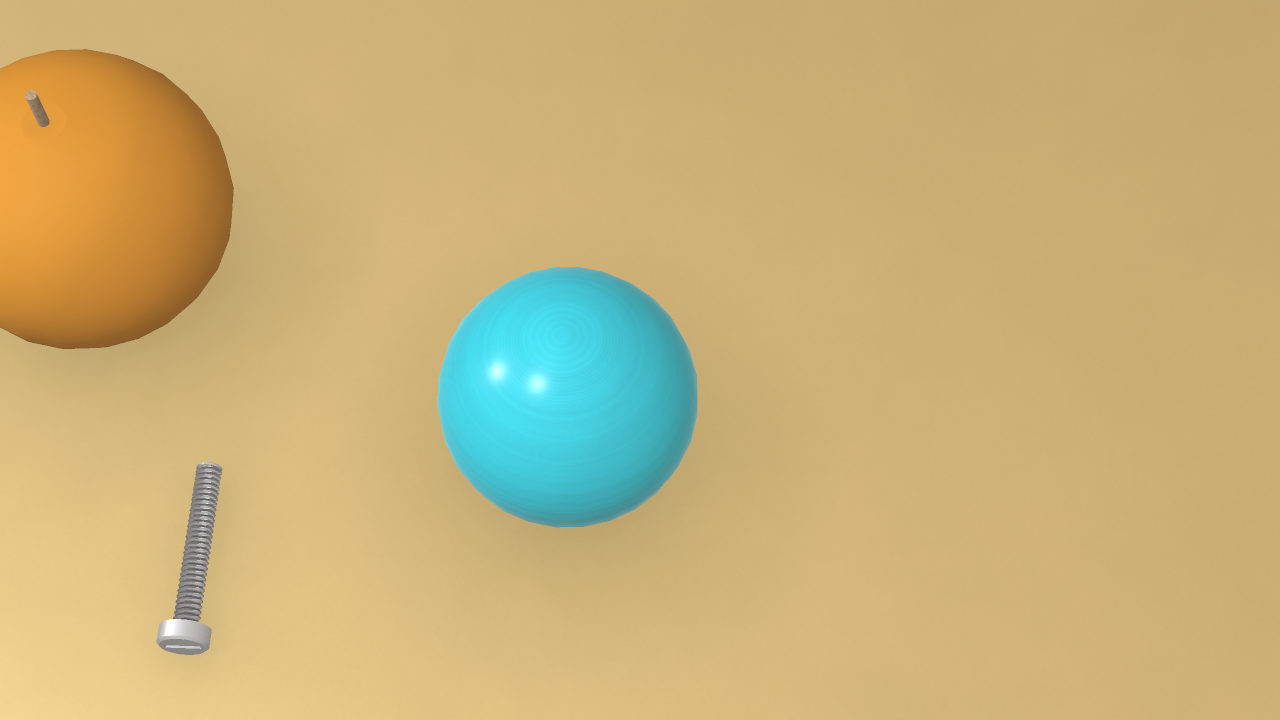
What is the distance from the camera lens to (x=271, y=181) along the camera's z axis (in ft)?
1.684

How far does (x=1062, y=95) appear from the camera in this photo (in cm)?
52.2

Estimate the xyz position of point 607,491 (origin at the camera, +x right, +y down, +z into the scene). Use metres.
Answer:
(-0.007, 0.028, 0.434)

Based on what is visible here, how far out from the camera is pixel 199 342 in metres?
0.493

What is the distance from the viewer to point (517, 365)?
42.7cm

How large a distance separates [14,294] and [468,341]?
0.101 metres

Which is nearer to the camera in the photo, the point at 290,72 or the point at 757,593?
the point at 757,593

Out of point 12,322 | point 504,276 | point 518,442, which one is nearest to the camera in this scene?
point 518,442

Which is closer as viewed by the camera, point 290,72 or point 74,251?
point 74,251

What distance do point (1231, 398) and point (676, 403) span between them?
0.137 meters

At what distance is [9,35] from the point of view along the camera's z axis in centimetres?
53.5

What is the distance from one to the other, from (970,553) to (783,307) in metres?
0.075

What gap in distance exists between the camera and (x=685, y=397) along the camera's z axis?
44.0 centimetres

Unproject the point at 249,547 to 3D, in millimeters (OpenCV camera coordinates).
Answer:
(-88, 42, 468)

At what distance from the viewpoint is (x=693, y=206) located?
508 mm

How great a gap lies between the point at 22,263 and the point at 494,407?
0.108 m

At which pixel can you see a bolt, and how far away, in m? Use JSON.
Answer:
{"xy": [194, 569], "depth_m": 0.457}

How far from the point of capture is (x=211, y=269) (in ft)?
1.554
